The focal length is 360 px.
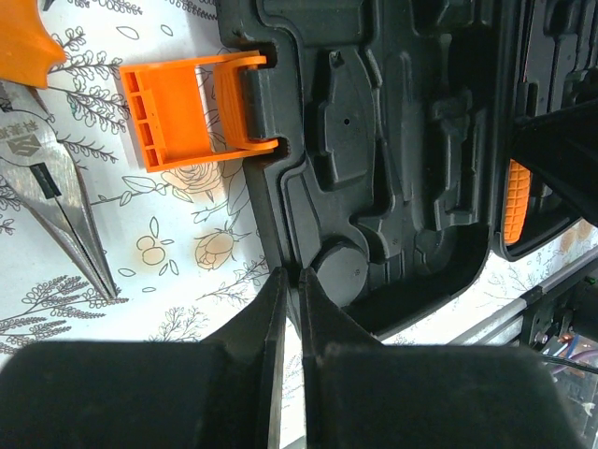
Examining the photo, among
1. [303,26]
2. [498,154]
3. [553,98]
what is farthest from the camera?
[553,98]

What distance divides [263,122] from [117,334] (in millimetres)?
105

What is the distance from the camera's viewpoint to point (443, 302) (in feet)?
0.72

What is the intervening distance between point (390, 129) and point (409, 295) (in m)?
0.10

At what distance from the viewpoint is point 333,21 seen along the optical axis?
144 millimetres

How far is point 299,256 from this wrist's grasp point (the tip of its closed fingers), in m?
0.008

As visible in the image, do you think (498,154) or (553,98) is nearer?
(498,154)

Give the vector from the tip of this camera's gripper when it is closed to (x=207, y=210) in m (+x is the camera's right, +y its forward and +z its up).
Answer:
(-0.036, 0.007, 0.027)

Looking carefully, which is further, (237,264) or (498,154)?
(498,154)

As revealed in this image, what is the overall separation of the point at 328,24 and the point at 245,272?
113 millimetres

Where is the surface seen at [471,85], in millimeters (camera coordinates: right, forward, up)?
(92, 194, 77)

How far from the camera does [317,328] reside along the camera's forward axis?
0.09 meters

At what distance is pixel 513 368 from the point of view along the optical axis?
3.3 cm

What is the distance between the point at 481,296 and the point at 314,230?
0.22 m

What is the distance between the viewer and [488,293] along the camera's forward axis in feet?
1.02

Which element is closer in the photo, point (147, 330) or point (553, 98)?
point (147, 330)

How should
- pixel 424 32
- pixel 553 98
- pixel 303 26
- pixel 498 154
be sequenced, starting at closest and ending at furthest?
pixel 303 26, pixel 424 32, pixel 498 154, pixel 553 98

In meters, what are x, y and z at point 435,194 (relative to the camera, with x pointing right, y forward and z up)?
(0.077, 0.207, 0.020)

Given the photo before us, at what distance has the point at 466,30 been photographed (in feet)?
0.61

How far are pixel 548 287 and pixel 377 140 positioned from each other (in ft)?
1.05

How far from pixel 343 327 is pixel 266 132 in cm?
7.4

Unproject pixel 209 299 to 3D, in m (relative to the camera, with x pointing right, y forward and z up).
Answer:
(-0.042, 0.168, -0.033)

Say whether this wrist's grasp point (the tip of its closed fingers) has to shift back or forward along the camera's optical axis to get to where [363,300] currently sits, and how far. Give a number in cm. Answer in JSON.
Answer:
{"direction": "forward", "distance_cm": 5.1}

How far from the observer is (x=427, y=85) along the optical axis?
0.624 ft

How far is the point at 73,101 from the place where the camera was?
0.395ft

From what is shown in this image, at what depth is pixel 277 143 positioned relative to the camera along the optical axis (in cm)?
13.4

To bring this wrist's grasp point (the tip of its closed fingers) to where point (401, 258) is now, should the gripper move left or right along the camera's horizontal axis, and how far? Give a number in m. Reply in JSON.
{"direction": "right", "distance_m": 0.063}
